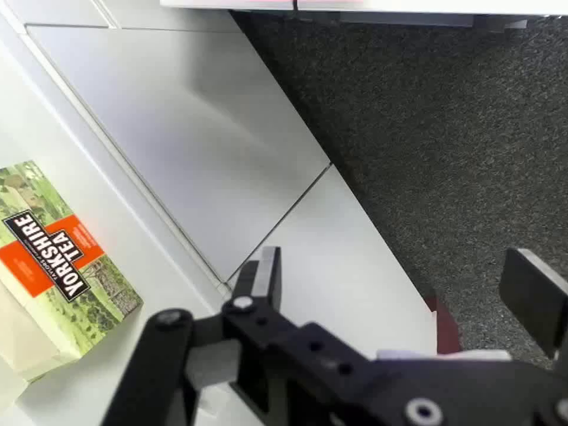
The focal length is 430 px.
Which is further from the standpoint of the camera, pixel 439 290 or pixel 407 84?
pixel 439 290

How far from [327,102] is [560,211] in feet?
2.509

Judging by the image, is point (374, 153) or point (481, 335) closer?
point (374, 153)

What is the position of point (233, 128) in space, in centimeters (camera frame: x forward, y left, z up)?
(93.2, 10.6, 17.9)

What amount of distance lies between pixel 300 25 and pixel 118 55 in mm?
645

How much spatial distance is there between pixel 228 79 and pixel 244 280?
0.966m

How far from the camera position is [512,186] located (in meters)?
1.239

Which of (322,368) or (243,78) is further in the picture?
(243,78)

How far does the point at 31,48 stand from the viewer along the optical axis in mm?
587

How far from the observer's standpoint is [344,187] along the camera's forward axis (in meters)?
1.329

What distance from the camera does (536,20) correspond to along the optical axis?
1.037m

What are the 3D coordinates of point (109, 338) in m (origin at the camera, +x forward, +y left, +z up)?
(0.674, 0.262, -0.189)

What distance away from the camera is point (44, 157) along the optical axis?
0.578m

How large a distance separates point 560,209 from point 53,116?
4.217 feet

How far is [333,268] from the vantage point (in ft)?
3.207

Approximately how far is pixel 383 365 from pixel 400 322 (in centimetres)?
112.0

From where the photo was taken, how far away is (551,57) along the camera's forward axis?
1061mm

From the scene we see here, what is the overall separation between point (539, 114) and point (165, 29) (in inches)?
38.05

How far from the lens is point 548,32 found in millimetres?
1042

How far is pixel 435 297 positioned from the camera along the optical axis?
1.477 metres

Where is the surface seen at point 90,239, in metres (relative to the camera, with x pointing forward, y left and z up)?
(0.614, 0.263, -0.036)

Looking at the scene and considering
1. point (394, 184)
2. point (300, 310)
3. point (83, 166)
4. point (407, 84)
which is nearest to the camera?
point (83, 166)

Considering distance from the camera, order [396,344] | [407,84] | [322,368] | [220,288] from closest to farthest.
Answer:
[322,368] → [220,288] → [396,344] → [407,84]
